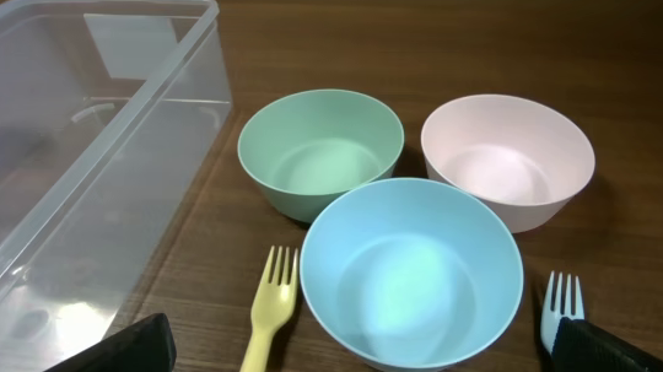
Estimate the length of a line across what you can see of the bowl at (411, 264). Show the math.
True size ≈ 11.4 cm
Opposite edges: (367, 185), (456, 363)
Apparent size = √((456 − 367)² + (363 − 185)²) = 199 px
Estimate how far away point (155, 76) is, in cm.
25.1
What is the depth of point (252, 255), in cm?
27.3
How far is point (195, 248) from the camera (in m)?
0.28
